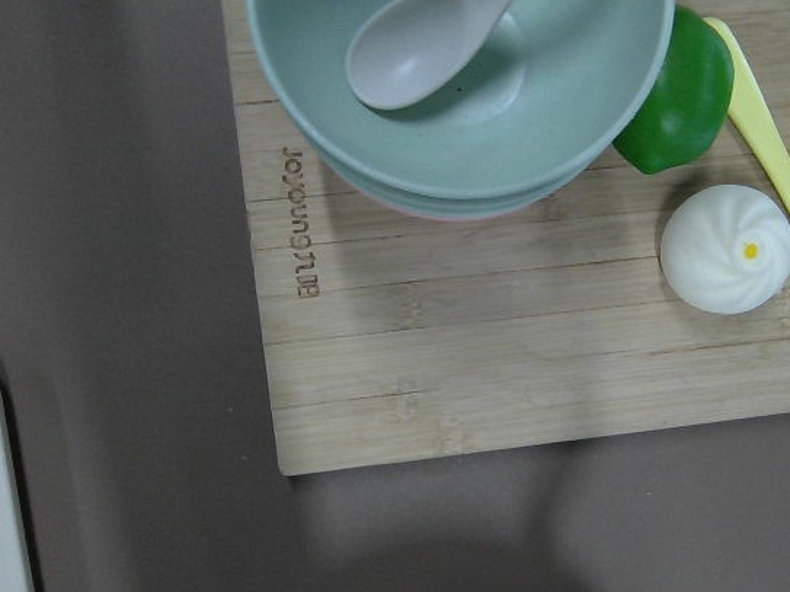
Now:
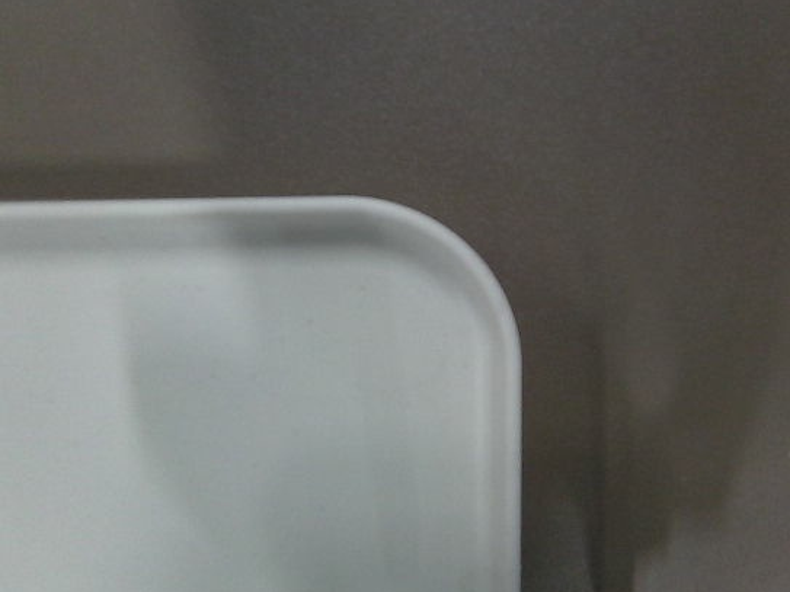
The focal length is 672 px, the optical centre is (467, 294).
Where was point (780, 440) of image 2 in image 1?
[151, 422]
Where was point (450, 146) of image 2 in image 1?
out of view
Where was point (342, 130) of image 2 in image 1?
out of view
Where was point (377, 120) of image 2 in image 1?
out of view
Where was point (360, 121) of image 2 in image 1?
out of view
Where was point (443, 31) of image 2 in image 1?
out of view
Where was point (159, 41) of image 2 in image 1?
out of view
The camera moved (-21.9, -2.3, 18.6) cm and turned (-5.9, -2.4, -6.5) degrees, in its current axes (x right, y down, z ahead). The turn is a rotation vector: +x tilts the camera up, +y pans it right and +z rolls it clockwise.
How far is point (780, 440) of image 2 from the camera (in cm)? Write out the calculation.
Match in image 1: (151, 422)
Lens distortion: small
Corrected for the turn = (151, 422) rotated by (5.9, 2.4, 6.5) degrees = (180, 316)
Disparity in x = 180 - 780 = -600 px
Pixels from centre = 180 - 467 = -287 px
Depth = (focal length × move right - pixels from centre × move ahead) / disparity = (672 × (-21.9) - (-287) × 18.6) / (-600) = (-14716.8 - (-5338.2)) / (-600) = -9378.6 / (-600) = 15.6 cm
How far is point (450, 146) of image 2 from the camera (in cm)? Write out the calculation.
Match in image 1: out of view, so can't triangulate
Depth ≈ 14.4 cm
